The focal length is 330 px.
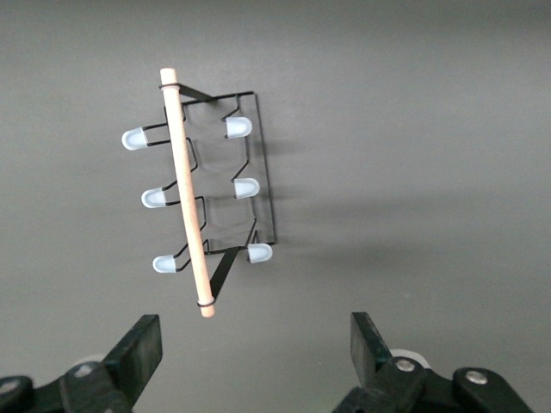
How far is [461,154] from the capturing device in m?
0.48

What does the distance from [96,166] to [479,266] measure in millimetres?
606

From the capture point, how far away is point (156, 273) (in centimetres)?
53.3

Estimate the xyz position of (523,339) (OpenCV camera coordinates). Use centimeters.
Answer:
(40.0, 21.0, 53.8)

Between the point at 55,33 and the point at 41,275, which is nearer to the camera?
the point at 55,33

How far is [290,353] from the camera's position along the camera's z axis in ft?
1.82

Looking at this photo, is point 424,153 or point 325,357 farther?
point 325,357

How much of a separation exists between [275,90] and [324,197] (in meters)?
0.17

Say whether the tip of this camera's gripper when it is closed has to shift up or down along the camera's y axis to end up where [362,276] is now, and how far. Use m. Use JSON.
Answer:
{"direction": "down", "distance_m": 0.042}

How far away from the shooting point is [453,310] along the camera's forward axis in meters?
0.53

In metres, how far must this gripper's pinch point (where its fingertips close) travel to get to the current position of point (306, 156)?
0.36

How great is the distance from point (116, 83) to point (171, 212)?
20.0 centimetres

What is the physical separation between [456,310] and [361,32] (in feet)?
1.46

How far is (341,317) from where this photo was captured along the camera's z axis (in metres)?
0.54

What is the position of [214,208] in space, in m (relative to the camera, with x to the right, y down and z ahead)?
(-0.096, -0.002, 0.508)

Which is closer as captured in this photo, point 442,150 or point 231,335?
point 442,150

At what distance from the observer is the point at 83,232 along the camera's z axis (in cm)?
52.2

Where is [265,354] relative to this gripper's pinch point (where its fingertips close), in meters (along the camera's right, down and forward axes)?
(-0.011, 0.179, 0.394)

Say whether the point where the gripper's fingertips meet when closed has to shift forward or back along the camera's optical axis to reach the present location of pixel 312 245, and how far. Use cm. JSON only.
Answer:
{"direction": "forward", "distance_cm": 35.1}

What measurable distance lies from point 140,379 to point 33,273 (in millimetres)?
536

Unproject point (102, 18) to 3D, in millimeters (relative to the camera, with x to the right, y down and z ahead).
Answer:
(-241, -264, 455)

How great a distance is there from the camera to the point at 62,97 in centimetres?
47.9

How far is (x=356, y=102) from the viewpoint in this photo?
46.9cm

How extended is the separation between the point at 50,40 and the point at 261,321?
51.7 cm

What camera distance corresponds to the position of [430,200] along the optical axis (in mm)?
494
